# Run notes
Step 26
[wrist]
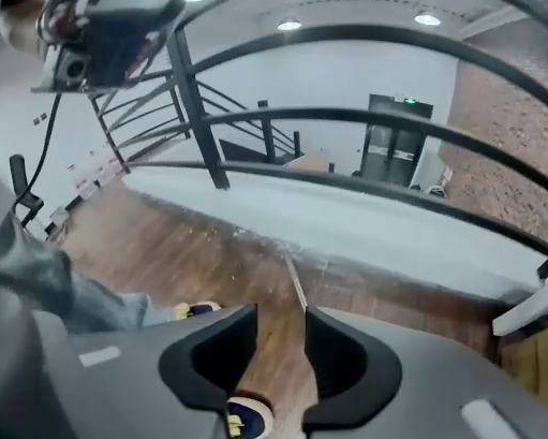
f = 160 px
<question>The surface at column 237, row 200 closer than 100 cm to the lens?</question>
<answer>Yes.</answer>
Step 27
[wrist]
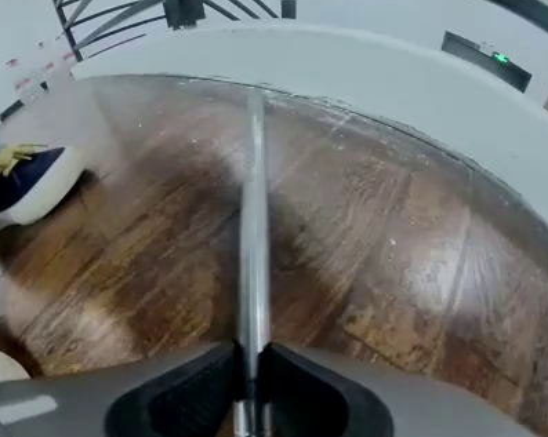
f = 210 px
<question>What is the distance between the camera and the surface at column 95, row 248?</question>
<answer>Around 14.4 cm.</answer>
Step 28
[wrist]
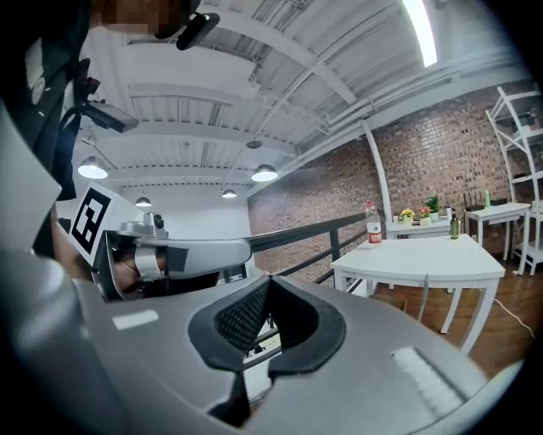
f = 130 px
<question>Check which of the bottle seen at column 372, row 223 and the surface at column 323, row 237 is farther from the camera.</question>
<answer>The surface at column 323, row 237 sits farther back.</answer>
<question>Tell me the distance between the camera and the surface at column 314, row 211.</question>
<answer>It's roughly 297.5 cm from the lens.</answer>
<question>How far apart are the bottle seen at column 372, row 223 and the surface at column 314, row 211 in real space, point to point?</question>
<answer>It's about 233.6 cm.</answer>
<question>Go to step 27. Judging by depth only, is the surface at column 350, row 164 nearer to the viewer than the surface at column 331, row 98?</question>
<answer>Yes.</answer>
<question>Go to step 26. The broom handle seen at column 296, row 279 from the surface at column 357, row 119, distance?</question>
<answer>43.2 cm</answer>
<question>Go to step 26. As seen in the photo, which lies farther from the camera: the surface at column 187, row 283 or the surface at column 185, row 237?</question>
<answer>the surface at column 185, row 237</answer>
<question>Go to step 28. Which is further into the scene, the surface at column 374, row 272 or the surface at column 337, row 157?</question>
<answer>The surface at column 337, row 157 is farther.</answer>
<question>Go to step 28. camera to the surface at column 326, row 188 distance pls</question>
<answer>264.4 cm, roughly.</answer>
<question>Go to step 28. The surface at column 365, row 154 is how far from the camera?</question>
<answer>185.0 cm.</answer>
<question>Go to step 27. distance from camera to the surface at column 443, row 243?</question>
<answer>Depth: 14.8 cm.</answer>
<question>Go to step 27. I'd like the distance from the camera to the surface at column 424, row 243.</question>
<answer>Maybe 14.9 cm.</answer>
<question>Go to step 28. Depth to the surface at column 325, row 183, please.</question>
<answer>264.6 cm, roughly.</answer>
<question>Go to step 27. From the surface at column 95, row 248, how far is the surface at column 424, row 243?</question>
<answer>Just about 27.7 cm.</answer>
